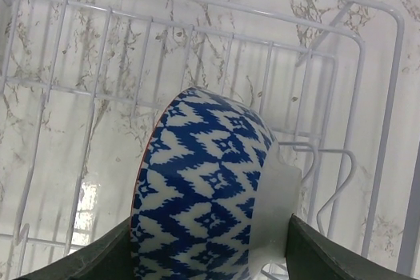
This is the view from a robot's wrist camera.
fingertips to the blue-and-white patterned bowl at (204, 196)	4 cm
